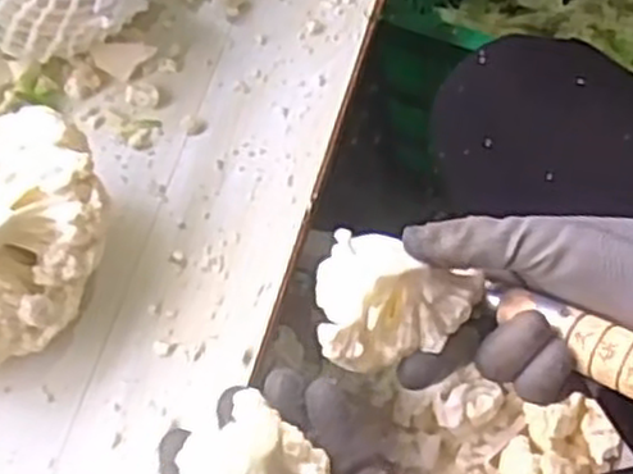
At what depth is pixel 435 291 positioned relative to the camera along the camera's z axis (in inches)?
16.08

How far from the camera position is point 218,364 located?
0.490m

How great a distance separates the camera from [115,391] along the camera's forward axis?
490 mm

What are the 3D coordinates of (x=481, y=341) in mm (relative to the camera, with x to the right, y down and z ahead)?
(80, 50, 432)

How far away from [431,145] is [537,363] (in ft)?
0.556

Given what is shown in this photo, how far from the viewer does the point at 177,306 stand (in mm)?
503

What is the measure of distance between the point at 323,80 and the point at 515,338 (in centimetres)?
22.2

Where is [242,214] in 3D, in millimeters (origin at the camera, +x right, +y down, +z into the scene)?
(-40, -13, 522)

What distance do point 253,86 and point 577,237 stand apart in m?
0.238

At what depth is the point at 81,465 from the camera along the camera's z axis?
479 millimetres

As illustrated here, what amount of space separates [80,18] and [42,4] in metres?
0.019

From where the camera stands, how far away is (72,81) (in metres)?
0.556

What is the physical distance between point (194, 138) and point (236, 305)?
10.6cm

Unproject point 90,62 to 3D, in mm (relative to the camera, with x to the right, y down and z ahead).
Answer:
(-132, -104, 556)

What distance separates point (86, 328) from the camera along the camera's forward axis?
1.652 feet

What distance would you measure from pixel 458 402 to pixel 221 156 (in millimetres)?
208

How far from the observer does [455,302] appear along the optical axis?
0.414 meters

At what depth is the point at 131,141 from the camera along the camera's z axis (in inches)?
21.54
